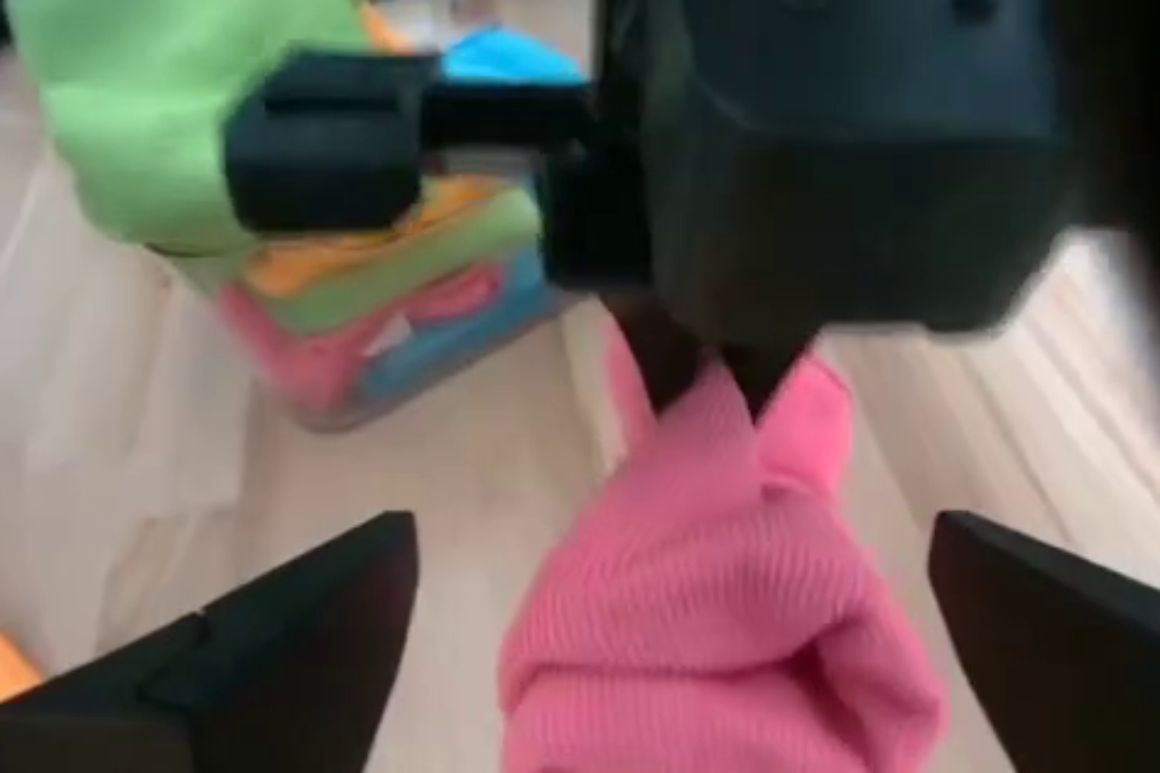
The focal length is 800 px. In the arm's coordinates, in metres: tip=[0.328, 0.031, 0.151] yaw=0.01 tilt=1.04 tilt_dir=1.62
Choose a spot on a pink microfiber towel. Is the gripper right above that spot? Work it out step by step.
Pink microfiber towel: pixel (712, 668)
Spot straight below the gripper: (685, 668)
Error right in the image ≈ 0.005 m
Error up in the image ≈ 0.001 m
Image right, in the arm's axes = (cos(yaw), sin(yaw)) = (cos(0.01), sin(0.01)) = (1.000, 0.010)
Image up, in the arm's axes = (-sin(yaw), cos(yaw)) = (-0.010, 1.000)
Move = error right · image right + error up · image up = 0.005 · (1.000, 0.010) + 0.001 · (-0.010, 1.000) = (0.005, 0.001) m
Target = tip + move = (0.328, 0.031) + (0.005, 0.001) = (0.333, 0.032) m
Distance to move = √(0.005² + 0.001²) = 0.005 m
Lined up (within 0.02 m)? 0.005 < 0.02, so yes
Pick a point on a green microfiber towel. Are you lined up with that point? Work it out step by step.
Green microfiber towel: pixel (153, 35)
Spot straight below the gripper: (685, 668)
Error right in the image ≈ -0.169 m
Error up in the image ≈ 0.213 m
Image right, in the arm's axes = (cos(yaw), sin(yaw)) = (cos(0.01), sin(0.01)) = (1.000, 0.010)
Image up, in the arm's axes = (-sin(yaw), cos(yaw)) = (-0.010, 1.000)
Move = error right · image right + error up · image up = -0.169 · (1.000, 0.010) + 0.213 · (-0.010, 1.000) = (-0.171, 0.211) m
Target = tip + move = (0.328, 0.031) + (-0.171, 0.211) = (0.157, 0.242) m
Distance to move = √((-0.171)² + 0.211²) = 0.272 m
Lined up (within 0.02 m)? 0.272 ≥ 0.02, so no
